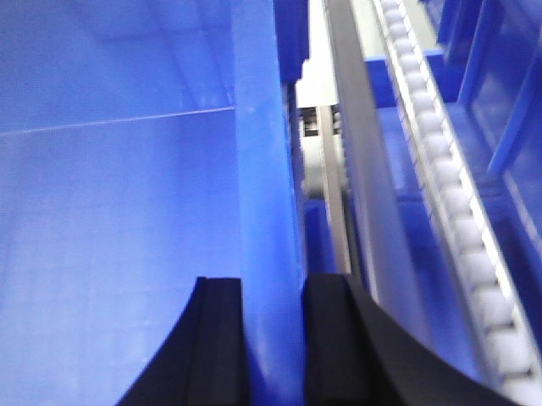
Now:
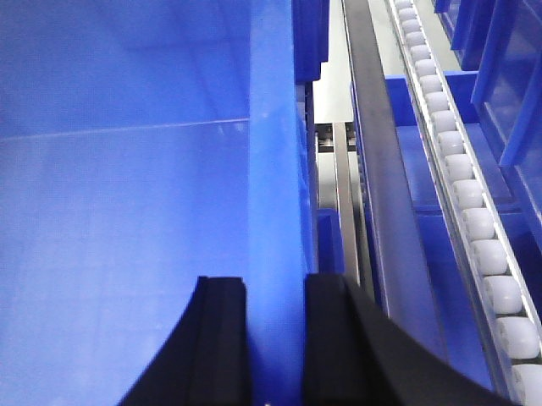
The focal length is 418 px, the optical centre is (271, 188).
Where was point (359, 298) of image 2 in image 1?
on the gripper
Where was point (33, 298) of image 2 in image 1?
[12, 316]
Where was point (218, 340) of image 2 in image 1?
on the gripper
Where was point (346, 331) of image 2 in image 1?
on the gripper
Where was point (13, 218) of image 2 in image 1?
out of view
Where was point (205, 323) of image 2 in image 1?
on the gripper
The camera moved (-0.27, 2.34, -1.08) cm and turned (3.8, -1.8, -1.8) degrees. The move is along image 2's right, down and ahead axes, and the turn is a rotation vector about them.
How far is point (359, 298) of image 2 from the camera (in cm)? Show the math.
In image 1: it moves with the camera, so can't triangulate
Depth by eye ≈ 9.7 cm
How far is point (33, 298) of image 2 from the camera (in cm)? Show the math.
In image 1: (12, 316)
Lens distortion: small
Without the rotation = (12, 316) rotated by (-3.8, 1.8, 1.8) degrees = (20, 336)
Disparity in y = 336 - 298 = 38 px
Pixels from centre = 336 - 188 = 148 px
Depth = (focal length · move down - pixels from centre · move ahead) / disparity = (418 · 2.34 - 148 · (-1.08)) / 38 = (978.12 - (-159.84)) / 38 = 1137.96 / 38 = 29.9 cm
